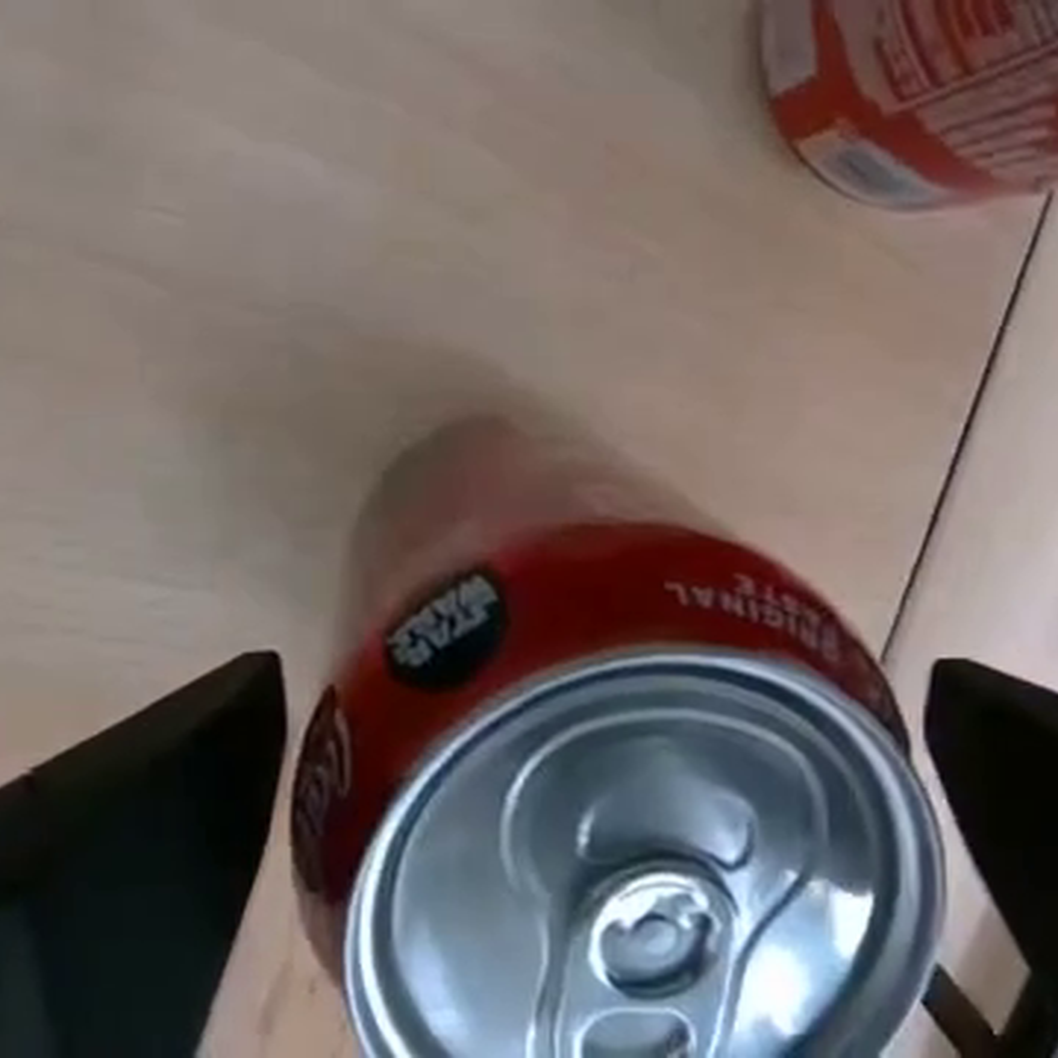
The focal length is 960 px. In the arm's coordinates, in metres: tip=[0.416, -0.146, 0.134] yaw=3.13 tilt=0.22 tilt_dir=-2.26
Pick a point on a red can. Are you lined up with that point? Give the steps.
Red can: at (618, 792)
Spot straight below the gripper: (631, 694)
Error right in the image ~ -0.007 m
Error up in the image ~ 0.001 m
Image right, in the arm's axes = (cos(yaw), sin(yaw)) = (cos(3.13), sin(3.13)) = (-1.000, 0.012)
Image up, in the arm's axes = (-sin(yaw), cos(yaw)) = (-0.012, -1.000)
Move = error right * image right + error up * image up = -0.007 * (-1.000, 0.012) + 0.001 * (-0.012, -1.000) = (0.007, -0.001) m
Goal = tip + move = (0.416, -0.146) + (0.007, -0.001) = (0.423, -0.147) m
Distance to move = sqrt(0.007**2 + (-0.001)**2) = 0.007 m
Lined up (within 0.02 m)? 0.007 < 0.02, so yes
